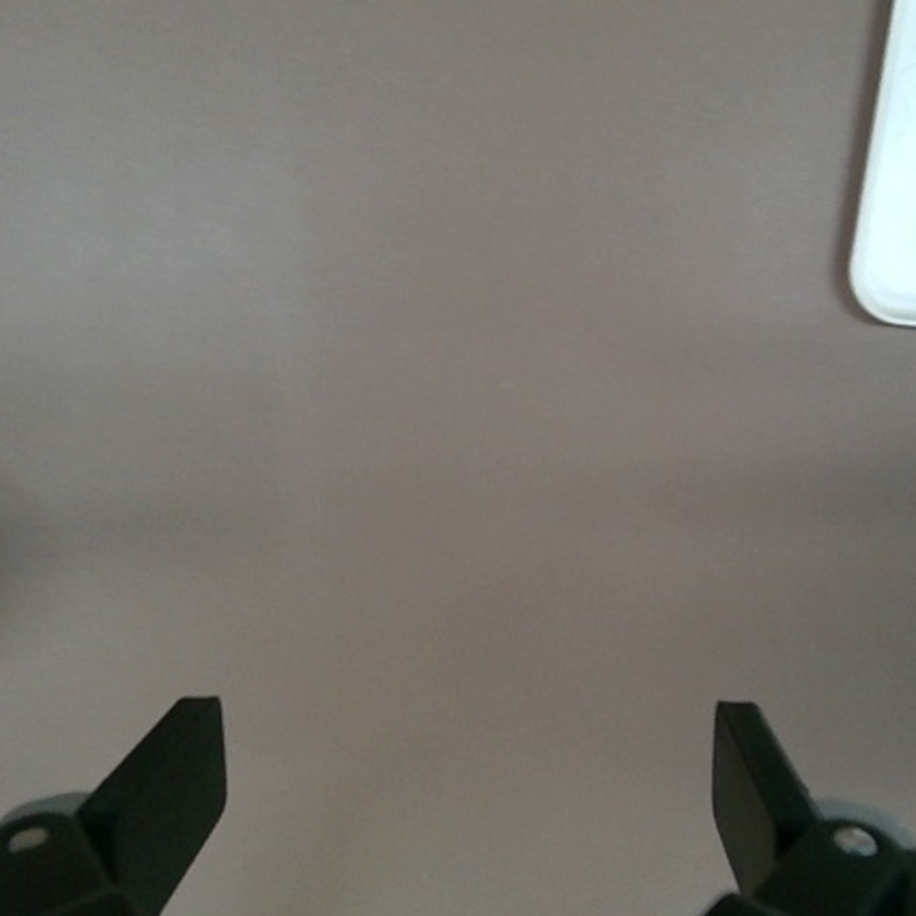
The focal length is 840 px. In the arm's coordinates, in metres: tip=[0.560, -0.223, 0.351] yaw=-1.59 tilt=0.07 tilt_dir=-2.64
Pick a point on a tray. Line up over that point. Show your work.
Tray: at (893, 211)
Where the gripper would land: (485, 452)
Error right in the image ≈ 0.246 m
Error up in the image ≈ 0.142 m
Image right, in the arm's axes = (cos(yaw), sin(yaw)) = (cos(-1.59), sin(-1.59)) = (-0.019, -1.000)
Image up, in the arm's axes = (-sin(yaw), cos(yaw)) = (1.000, -0.019)
Move = error right * image right + error up * image up = 0.246 * (-0.019, -1.000) + 0.142 * (1.000, -0.019) = (0.137, -0.249) m
New position = tip + move = (0.560, -0.223) + (0.137, -0.249) = (0.697, -0.472) m
Length of the move = sqrt(0.137^2 + (-0.249)^2) = 0.284 m
Lined up before the move (within 0.02 m)? 0.284 >= 0.02, so no
